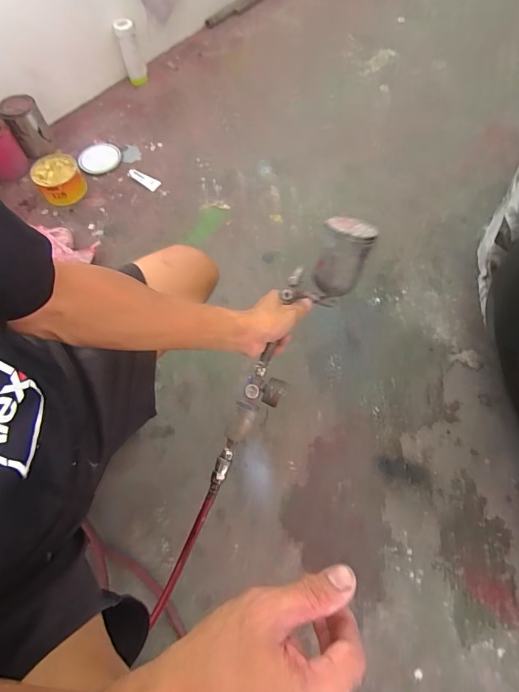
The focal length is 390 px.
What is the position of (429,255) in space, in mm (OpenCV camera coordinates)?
(436, -235, 1006)

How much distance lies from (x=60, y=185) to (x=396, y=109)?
1102 mm

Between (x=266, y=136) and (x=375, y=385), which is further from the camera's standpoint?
(x=266, y=136)

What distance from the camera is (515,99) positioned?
4.122ft

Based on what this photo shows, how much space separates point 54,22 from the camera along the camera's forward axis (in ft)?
3.974

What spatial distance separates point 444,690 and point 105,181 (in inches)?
55.18

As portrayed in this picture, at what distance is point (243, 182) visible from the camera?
1.147 m

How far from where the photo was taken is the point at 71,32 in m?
1.254

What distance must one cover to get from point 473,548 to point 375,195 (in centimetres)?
86.8

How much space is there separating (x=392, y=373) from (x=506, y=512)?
0.320m

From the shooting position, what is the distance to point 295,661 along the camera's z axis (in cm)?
23.3

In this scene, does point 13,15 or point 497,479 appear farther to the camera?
point 13,15

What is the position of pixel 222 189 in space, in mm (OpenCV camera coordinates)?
(-109, -460, 1136)

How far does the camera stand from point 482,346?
0.885m

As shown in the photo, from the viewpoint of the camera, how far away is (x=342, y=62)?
1399 mm

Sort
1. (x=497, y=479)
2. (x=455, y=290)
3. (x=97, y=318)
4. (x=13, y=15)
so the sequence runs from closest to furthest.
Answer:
(x=97, y=318) → (x=497, y=479) → (x=455, y=290) → (x=13, y=15)

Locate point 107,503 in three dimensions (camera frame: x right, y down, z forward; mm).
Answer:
(-287, 295, 759)

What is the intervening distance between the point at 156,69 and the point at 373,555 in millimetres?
1735

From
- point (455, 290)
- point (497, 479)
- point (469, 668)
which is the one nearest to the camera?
point (469, 668)

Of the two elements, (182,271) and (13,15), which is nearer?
(182,271)

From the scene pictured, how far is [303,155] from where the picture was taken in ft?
3.819

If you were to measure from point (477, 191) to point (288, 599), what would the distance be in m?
1.213

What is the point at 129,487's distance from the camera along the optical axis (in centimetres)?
77.8
